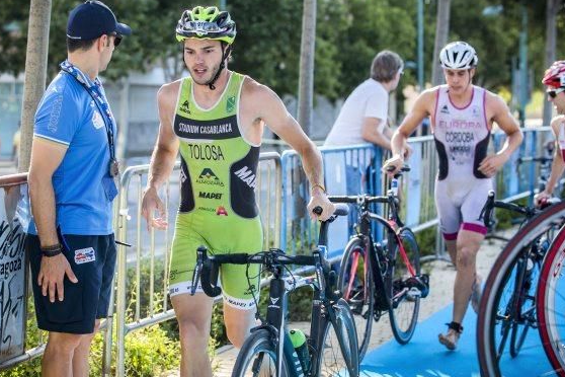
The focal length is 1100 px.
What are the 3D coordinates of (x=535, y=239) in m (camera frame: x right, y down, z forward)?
(0.84, 0.17, 3.67)

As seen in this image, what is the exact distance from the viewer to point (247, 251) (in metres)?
5.28

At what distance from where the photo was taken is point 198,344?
504 cm

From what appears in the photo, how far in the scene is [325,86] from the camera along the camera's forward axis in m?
43.6

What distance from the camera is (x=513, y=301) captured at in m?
5.56

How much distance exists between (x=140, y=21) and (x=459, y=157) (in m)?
26.4

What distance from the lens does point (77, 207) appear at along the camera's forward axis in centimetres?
490

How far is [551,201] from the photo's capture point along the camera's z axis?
7.74 m

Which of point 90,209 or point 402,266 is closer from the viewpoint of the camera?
point 90,209

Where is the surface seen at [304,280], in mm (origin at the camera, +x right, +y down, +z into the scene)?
(95, 399, 4788)

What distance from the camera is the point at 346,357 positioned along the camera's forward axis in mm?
5193

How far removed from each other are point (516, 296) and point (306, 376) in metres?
1.39

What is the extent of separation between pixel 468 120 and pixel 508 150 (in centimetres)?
36

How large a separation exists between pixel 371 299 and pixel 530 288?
1411 millimetres

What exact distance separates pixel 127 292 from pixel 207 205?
7.49ft

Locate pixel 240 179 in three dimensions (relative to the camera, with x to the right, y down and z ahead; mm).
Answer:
(-199, -41, 5185)

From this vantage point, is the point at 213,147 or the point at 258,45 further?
the point at 258,45

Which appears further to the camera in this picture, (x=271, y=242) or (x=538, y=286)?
(x=271, y=242)

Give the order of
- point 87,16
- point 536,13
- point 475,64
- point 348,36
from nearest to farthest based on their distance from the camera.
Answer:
point 87,16 → point 475,64 → point 536,13 → point 348,36

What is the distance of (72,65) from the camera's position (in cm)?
493

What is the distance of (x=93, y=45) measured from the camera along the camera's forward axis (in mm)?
4984

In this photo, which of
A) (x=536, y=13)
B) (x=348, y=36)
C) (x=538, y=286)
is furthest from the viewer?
(x=348, y=36)

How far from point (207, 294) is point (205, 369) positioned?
1.63 feet
